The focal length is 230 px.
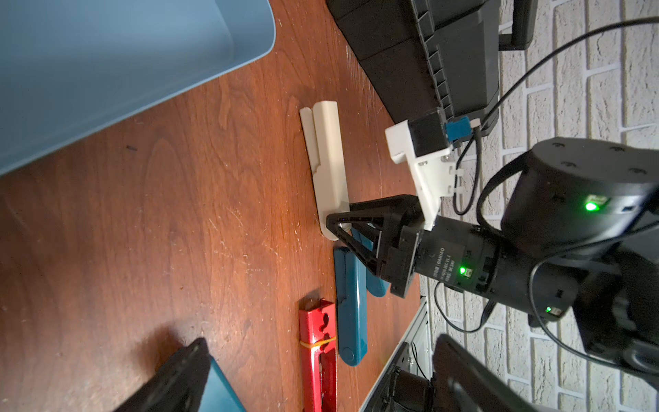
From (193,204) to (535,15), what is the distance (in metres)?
0.503

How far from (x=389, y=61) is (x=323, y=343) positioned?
15.03 inches

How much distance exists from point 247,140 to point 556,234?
9.51 inches

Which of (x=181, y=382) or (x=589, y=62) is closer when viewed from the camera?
(x=181, y=382)

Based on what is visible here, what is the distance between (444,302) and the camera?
0.671 meters

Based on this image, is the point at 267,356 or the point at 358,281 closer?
the point at 267,356

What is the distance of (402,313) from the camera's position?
0.521 metres

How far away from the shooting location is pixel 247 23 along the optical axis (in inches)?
7.17

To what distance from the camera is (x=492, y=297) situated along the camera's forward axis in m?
0.183

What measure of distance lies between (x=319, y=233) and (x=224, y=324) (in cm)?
13.6

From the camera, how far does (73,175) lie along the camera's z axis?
118mm

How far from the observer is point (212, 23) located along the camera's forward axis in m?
0.178

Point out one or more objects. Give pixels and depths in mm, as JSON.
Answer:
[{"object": "black cylindrical motor housing", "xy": [450, 260], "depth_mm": 190}]

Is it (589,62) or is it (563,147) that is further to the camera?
(589,62)

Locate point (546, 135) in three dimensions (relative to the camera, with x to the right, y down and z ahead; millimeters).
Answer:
(491, -158, 511)

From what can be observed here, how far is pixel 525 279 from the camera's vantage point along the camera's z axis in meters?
0.172

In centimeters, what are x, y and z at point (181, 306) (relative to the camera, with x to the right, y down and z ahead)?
(-9.8, 6.0, 15.7)

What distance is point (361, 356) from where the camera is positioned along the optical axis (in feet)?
0.982
